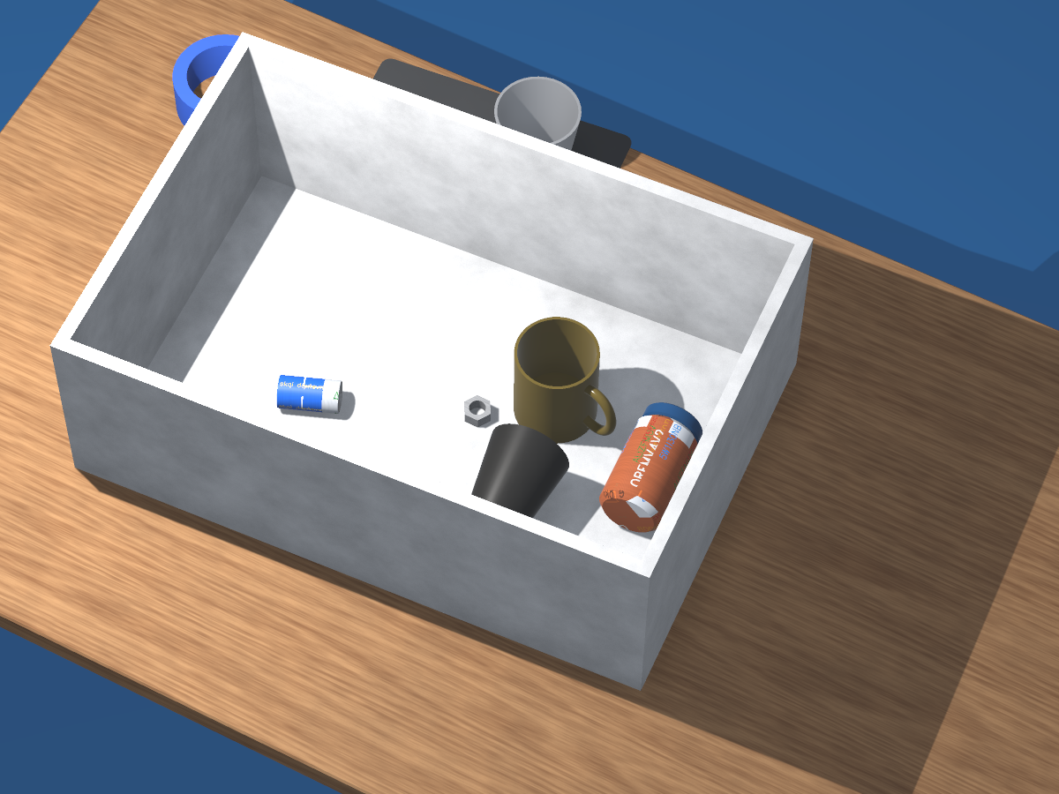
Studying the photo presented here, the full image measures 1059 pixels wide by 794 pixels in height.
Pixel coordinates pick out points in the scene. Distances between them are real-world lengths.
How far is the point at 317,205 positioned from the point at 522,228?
0.239m

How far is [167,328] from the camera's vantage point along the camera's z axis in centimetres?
344.4

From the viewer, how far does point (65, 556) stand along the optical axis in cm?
332.0

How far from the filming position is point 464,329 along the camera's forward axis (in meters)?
3.457

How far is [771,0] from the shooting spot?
4889 mm

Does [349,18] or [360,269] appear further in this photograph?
[349,18]

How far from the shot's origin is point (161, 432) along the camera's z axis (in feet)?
10.607

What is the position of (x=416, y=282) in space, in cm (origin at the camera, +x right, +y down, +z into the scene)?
(-11.5, -11.5, 348.7)

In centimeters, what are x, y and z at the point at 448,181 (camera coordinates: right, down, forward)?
(-8.0, -21.3, 341.5)

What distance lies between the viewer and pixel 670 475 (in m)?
3.306

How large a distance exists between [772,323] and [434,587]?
1.325ft

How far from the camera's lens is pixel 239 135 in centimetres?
344.2

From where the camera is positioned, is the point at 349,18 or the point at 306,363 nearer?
the point at 306,363

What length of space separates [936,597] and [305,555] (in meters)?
0.606

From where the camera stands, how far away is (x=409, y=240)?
11.528 ft

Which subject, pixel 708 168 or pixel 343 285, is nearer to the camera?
pixel 343 285

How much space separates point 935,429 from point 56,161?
3.097 ft
